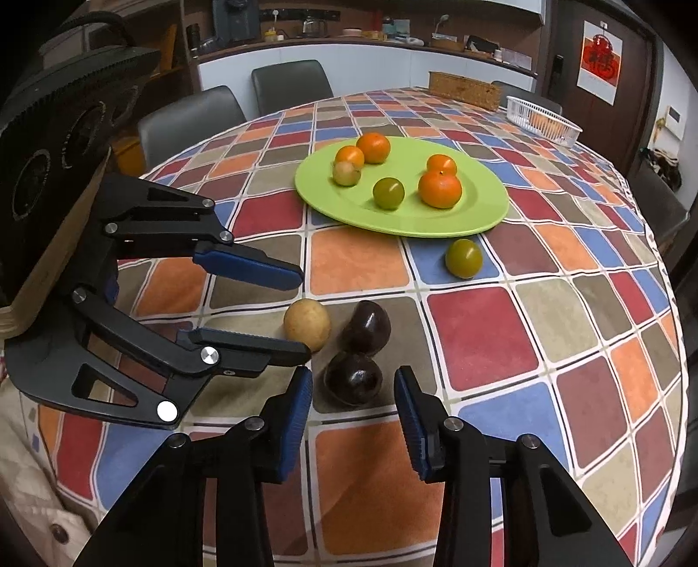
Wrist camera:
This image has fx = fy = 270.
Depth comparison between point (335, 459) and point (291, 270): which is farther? point (291, 270)
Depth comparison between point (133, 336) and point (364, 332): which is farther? point (364, 332)
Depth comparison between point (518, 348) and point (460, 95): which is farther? point (460, 95)
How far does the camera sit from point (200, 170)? approx. 13.0in
